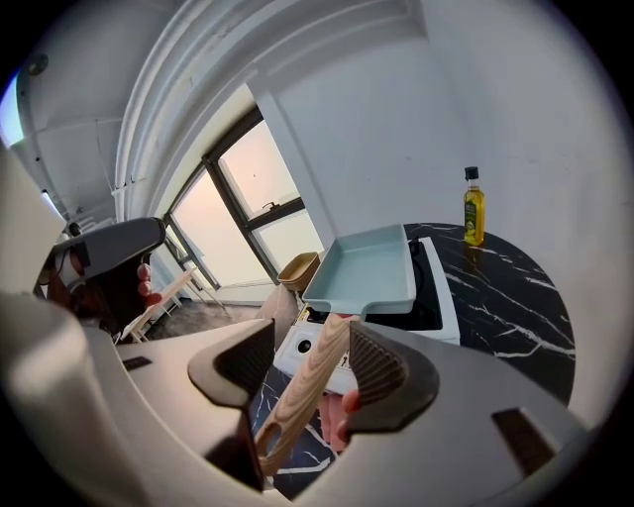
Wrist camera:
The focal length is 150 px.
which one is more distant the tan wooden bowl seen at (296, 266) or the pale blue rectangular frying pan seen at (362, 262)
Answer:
The tan wooden bowl is the farther one.
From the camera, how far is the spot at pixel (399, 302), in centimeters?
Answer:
Around 16.0 cm.
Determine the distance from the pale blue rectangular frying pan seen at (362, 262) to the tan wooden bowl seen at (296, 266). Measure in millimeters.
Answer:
About 356 mm.
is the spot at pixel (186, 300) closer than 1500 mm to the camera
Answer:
no
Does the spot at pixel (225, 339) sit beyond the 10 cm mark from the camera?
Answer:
no
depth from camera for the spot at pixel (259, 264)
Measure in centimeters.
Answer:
195.9 cm.
